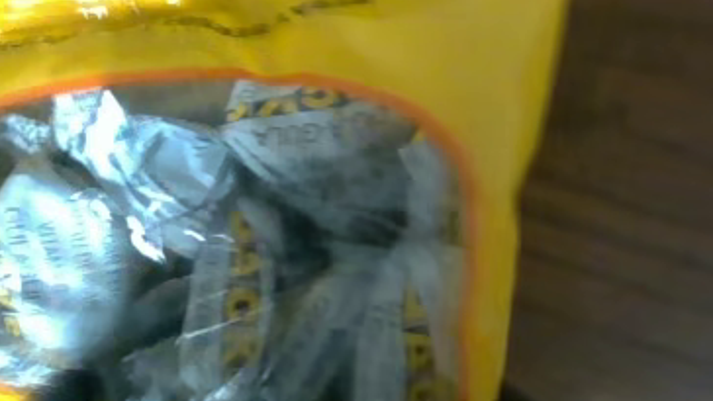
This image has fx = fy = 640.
distance from camera to the spot at (71, 253): 7.7 centimetres.
depth at the spot at (457, 298): 7.4 centimetres.
the spot at (292, 364) → the spot at (71, 253) length: 3.1 centimetres.
